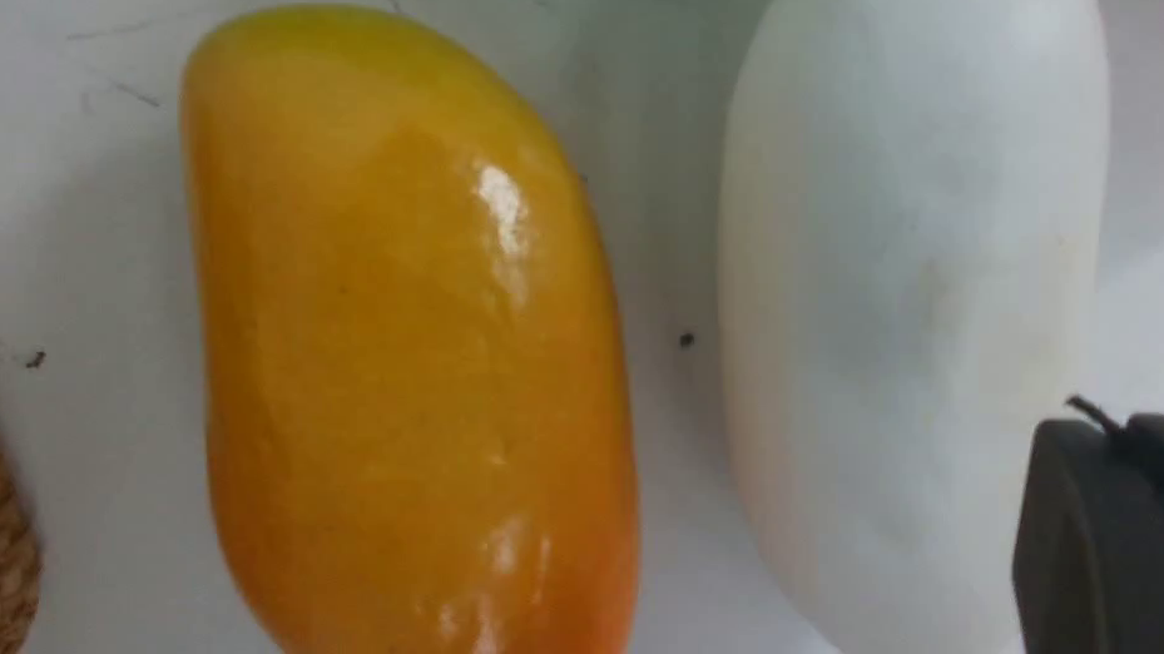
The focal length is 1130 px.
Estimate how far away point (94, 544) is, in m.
0.207
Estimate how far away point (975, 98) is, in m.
0.133
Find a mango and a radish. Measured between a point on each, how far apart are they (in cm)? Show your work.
Mango: at (421, 461), depth ~ 14.7 cm
Radish: at (916, 135), depth ~ 13.4 cm
Difference in the image plane ~ 7.4 cm
Depth difference = 14.7 - 13.4 = 1.3 cm
Total distance = sqrt(difference in the image plane**2 + depth difference**2) = sqrt(7.4**2 + 1.3**2) = 7.5 cm
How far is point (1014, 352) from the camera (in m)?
0.141
